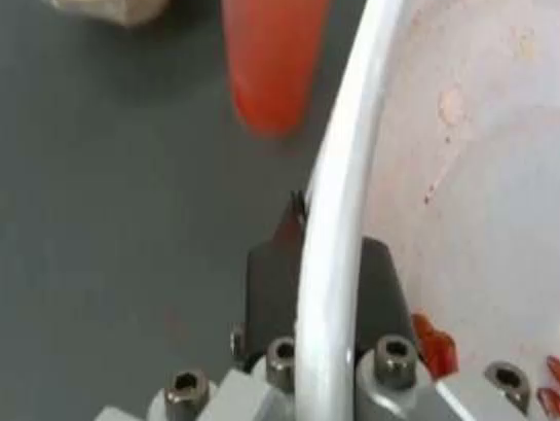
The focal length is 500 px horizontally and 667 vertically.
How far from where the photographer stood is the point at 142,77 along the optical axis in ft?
1.233

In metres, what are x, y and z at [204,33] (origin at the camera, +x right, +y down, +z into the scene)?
(-0.060, -0.105, 0.396)

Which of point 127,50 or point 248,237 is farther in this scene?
point 127,50

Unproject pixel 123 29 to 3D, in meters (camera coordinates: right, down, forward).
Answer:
(-0.123, -0.107, 0.392)

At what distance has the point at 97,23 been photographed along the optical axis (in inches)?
15.46

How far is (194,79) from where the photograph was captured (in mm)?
379

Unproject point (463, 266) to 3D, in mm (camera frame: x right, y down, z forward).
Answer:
(65, 15, 178)

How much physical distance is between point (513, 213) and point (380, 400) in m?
0.114

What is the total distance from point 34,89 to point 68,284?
126 millimetres

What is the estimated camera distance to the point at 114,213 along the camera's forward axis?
0.331 m

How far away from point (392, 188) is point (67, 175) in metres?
0.250

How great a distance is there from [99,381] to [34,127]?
0.501 ft

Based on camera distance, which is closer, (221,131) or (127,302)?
(127,302)

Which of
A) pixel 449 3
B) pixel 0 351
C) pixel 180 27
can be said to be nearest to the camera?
pixel 449 3

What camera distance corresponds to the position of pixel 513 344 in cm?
18.3

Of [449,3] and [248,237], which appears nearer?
[449,3]

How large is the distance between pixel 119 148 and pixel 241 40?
0.374 feet

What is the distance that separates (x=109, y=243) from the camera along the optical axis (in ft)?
1.058

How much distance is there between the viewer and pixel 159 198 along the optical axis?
338 mm

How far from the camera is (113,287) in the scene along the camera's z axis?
0.311 meters

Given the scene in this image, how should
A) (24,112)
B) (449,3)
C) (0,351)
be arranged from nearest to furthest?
(449,3), (0,351), (24,112)

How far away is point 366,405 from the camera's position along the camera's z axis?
0.094 m

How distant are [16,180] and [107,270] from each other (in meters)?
0.084
